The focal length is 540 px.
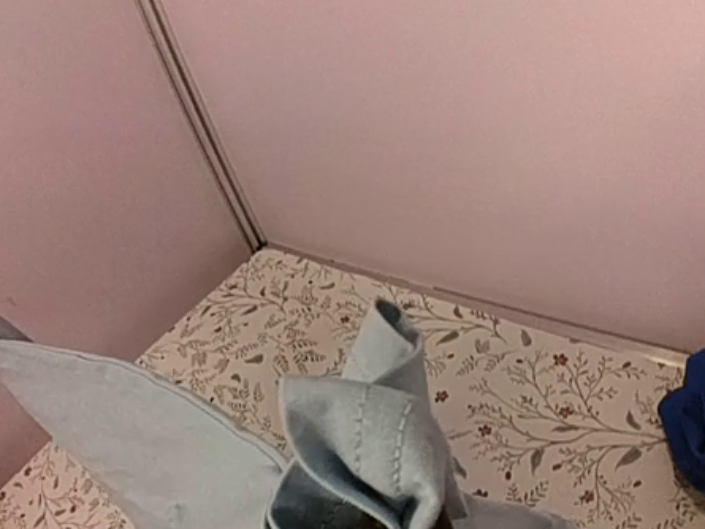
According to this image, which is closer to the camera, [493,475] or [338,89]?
[493,475]

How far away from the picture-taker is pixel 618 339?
581 millimetres

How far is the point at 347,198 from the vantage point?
2.581ft

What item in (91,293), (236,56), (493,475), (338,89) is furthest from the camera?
(91,293)

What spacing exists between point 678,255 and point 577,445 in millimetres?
221

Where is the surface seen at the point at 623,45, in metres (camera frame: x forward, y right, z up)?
(0.388, 0.226, 0.185)

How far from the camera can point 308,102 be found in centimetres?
70.6

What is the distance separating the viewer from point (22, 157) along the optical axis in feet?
2.294

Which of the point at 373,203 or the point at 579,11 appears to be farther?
the point at 373,203

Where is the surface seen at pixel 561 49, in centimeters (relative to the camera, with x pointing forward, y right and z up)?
(43.0, 18.4, 19.2)

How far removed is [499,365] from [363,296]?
0.254 metres

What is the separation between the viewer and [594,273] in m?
0.565

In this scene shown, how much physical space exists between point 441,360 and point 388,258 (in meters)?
0.210

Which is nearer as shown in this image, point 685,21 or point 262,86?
point 685,21

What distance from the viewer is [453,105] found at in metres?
0.552

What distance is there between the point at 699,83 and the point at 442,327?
0.442 metres

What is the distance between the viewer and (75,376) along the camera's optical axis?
31.2 centimetres

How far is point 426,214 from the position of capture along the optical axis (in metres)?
0.694

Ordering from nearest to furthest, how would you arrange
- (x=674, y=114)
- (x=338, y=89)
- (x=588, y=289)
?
(x=674, y=114) → (x=588, y=289) → (x=338, y=89)

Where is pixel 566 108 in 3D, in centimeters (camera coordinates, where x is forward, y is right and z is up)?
(46.6, 20.0, 14.7)

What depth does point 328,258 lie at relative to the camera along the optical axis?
3.014ft

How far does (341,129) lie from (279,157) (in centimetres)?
17.3

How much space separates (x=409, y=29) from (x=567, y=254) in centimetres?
30.4
